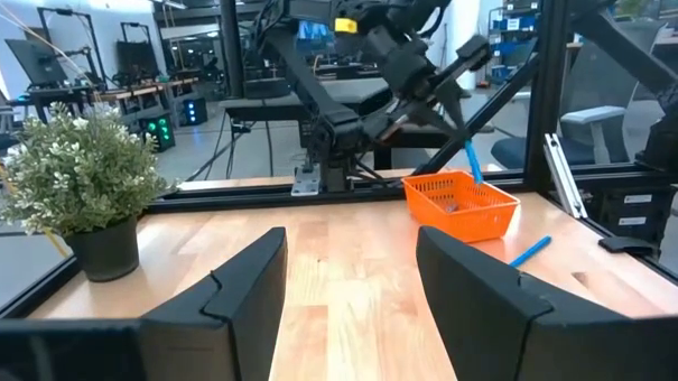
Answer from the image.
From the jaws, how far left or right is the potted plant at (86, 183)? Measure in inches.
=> 10.5 inches to the left.
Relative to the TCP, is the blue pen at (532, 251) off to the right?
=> Yes.
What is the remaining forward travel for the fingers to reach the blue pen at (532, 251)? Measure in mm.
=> 307 millimeters.
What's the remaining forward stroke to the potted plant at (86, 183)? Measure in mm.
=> 270 millimeters.
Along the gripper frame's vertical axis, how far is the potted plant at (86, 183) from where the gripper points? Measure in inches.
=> 3.1 inches down.
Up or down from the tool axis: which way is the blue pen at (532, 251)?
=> Down.
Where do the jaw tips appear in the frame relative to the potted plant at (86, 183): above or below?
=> Below.
